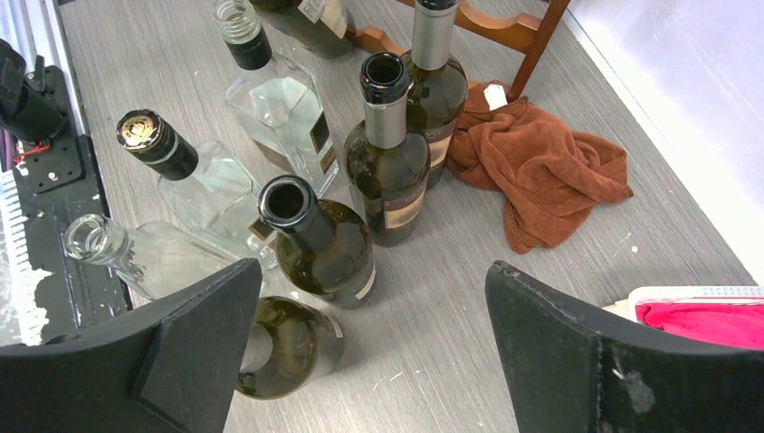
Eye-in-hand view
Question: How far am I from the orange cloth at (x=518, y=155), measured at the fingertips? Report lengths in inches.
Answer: 14.7 in

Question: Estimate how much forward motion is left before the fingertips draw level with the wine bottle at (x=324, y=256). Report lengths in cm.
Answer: 7.5 cm

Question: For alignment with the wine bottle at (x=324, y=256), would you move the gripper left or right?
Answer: Left

